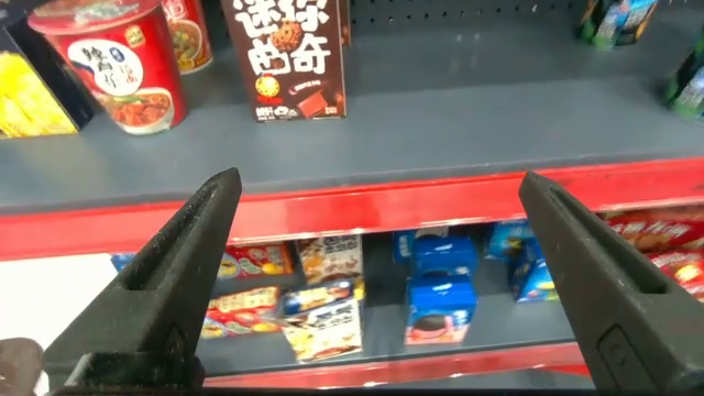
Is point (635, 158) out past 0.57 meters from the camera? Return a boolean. False
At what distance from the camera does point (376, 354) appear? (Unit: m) 0.576
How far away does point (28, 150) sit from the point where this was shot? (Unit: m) 0.318
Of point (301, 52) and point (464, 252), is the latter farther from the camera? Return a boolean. True
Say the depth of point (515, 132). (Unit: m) 0.311
